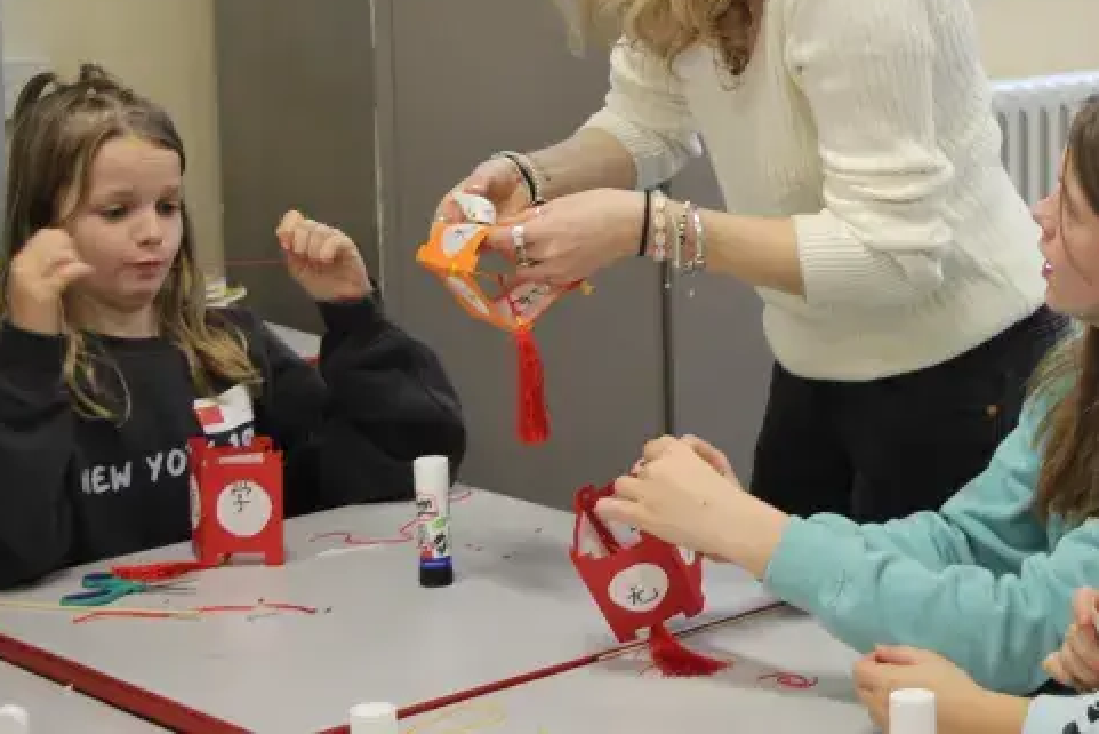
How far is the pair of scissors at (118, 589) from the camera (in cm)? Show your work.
Edge pixels: (62, 596), (165, 583)
Actual size parallel to the image plane ≈ 9.6 cm
Size in pixels = √((165 − 62)² + (596 − 583)²) = 104 px
Focal length ≈ 2330 px
Depth = focal length × actual size ÷ size in pixels = 2330 × 9.6 ÷ 104 = 215.1 cm
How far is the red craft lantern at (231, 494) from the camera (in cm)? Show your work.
Edge pixels: (256, 437), (257, 561)
Actual size parallel to the image plane ≈ 11.9 cm
Size in pixels = √((257 − 256)² + (561 − 437)²) = 124 px
Depth = focal length × actual size ÷ size in pixels = 2330 × 11.9 ÷ 124 = 223.6 cm
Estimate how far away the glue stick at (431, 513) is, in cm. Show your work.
Edge pixels: (431, 454), (435, 587)
Actual size parallel to the image plane ≈ 12.1 cm
Size in pixels = √((435 − 431)² + (587 − 454)²) = 133 px
Depth = focal length × actual size ÷ size in pixels = 2330 × 12.1 ÷ 133 = 212.0 cm
